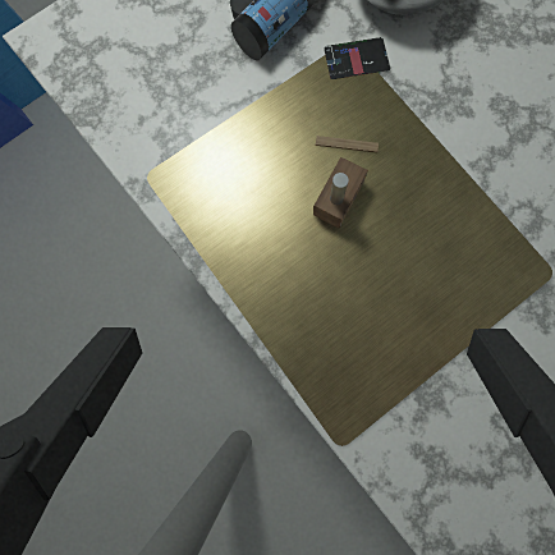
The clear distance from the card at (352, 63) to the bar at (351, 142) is 8.9 centimetres.
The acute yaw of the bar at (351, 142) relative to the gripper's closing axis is 7°.
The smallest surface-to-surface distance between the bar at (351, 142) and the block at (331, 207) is 3.0 centimetres.
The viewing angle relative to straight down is 10°.
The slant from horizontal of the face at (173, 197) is 0°.
